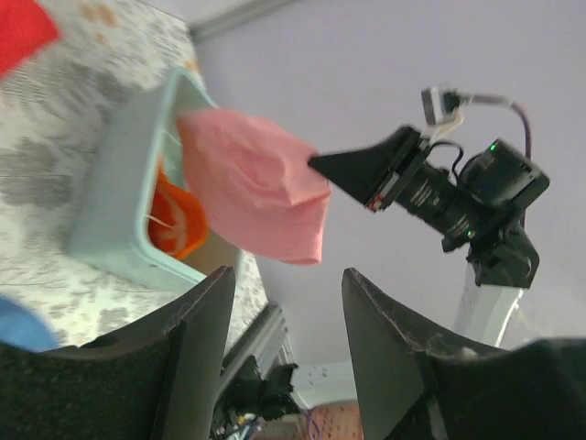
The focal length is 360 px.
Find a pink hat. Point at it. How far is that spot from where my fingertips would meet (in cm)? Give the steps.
Where the fingertips would meet: pixel (286, 269), depth: about 14.9 cm
Pink hat: pixel (251, 179), depth: about 44.2 cm
Ahead = object depth - fingertip depth = 44.2 - 14.9 = 29.3 cm
Right of the fingertips: about -5.1 cm
Down from the fingertips: about -7.5 cm
Distance = sqrt(ahead^2 + right^2 + down^2) = sqrt(29.3^2 + (-5.1)^2 + (-7.5)^2) = 30.7 cm
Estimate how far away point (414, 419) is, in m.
0.066
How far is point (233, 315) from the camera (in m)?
0.789
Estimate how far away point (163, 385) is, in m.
0.070
